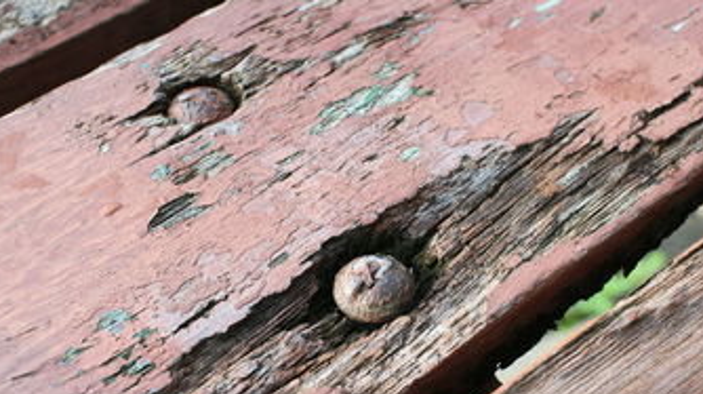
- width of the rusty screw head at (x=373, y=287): 0.013 metres
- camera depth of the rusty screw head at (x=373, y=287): 0.221 metres
